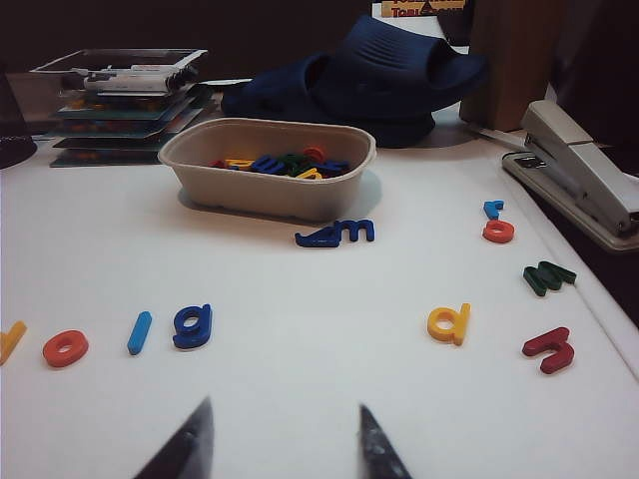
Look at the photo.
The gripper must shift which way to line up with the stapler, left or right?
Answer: Right
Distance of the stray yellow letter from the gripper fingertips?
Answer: About 209 millimeters
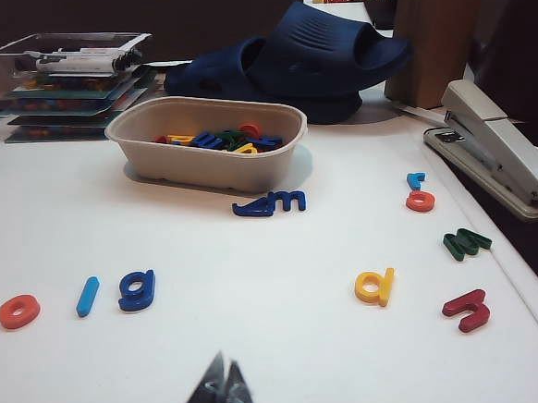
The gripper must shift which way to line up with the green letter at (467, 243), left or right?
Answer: Right
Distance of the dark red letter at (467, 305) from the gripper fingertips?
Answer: About 218 millimeters
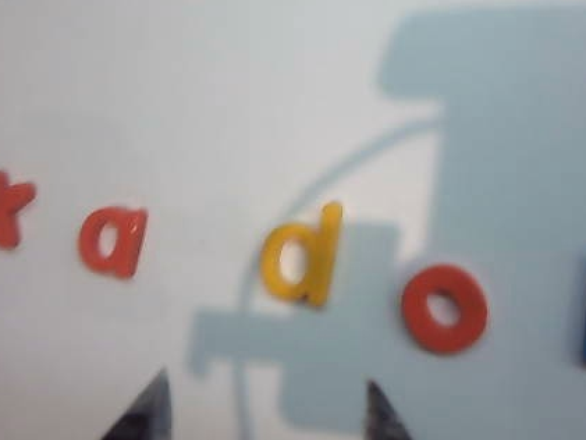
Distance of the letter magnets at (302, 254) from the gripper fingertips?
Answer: About 105 millimeters
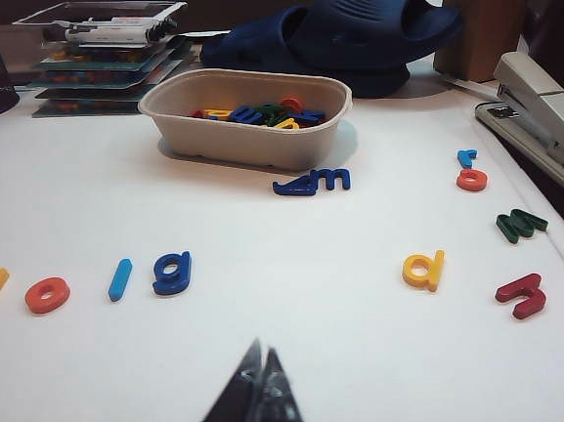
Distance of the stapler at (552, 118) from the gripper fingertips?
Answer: About 345 millimeters
